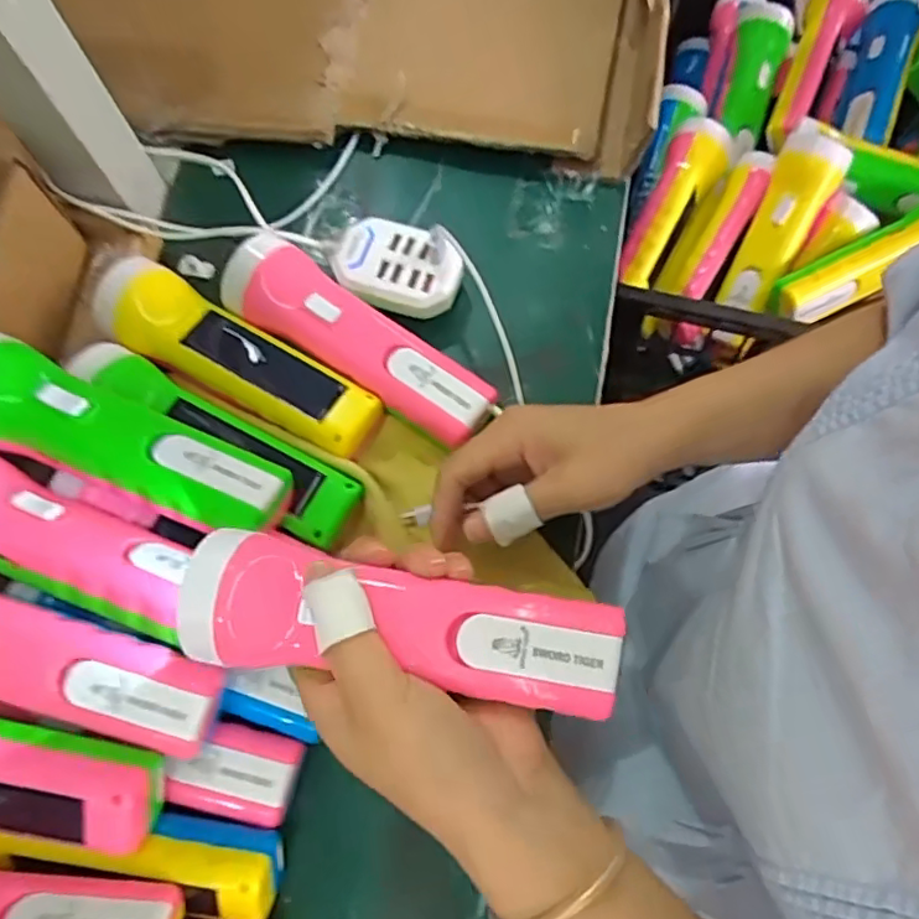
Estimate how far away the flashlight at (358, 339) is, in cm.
39.6
